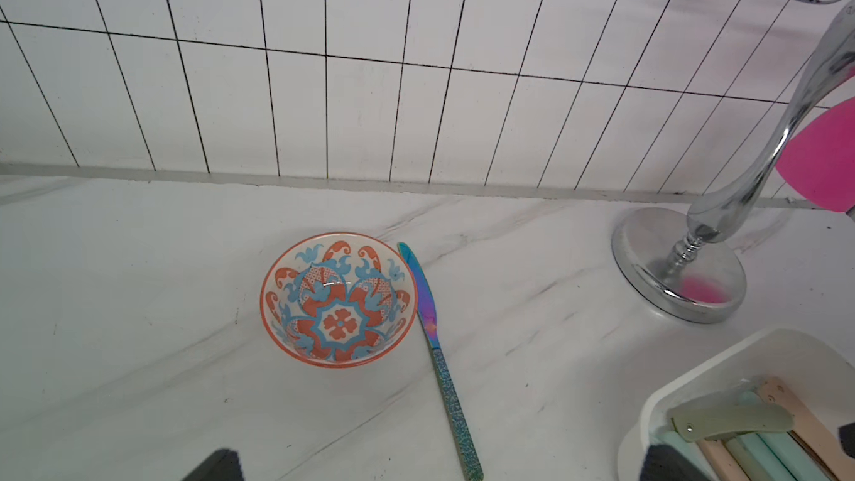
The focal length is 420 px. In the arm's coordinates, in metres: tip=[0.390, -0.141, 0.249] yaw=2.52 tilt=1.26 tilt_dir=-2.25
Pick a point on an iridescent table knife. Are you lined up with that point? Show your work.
Iridescent table knife: at (464, 444)
Going straight down, the gripper lands: below the picture
Offset right in the picture: about 0.072 m
Offset up in the picture: about 0.087 m
Picture right, in the arm's axes = (cos(yaw), sin(yaw)) = (cos(2.52), sin(2.52)) = (-0.813, 0.582)
Picture up, in the arm's axes = (-sin(yaw), cos(yaw)) = (-0.582, -0.813)
Move = offset right * picture right + offset up * picture up = 0.072 * (-0.813, 0.582) + 0.087 * (-0.582, -0.813) = (-0.109, -0.029) m
New position = tip + move = (0.390, -0.141) + (-0.109, -0.029) = (0.281, -0.170) m
Distance to move = sqrt((-0.109)^2 + (-0.029)^2) = 0.113 m
Lined up (within 0.02 m)? 0.113 >= 0.02, so no
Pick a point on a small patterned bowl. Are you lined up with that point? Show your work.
Small patterned bowl: at (338, 289)
Going straight down, the gripper lands: below the picture
Offset right in the picture: about -0.039 m
Offset up in the picture: about 0.202 m
Picture right, in the arm's axes = (cos(yaw), sin(yaw)) = (cos(2.52), sin(2.52)) = (-0.813, 0.582)
Picture up, in the arm's axes = (-sin(yaw), cos(yaw)) = (-0.582, -0.813)
Move = offset right * picture right + offset up * picture up = -0.039 * (-0.813, 0.582) + 0.202 * (-0.582, -0.813) = (-0.086, -0.187) m
New position = tip + move = (0.390, -0.141) + (-0.086, -0.187) = (0.304, -0.328) m
Distance to move = sqrt((-0.086)^2 + (-0.187)^2) = 0.206 m
Lined up (within 0.02 m)? 0.206 >= 0.02, so no
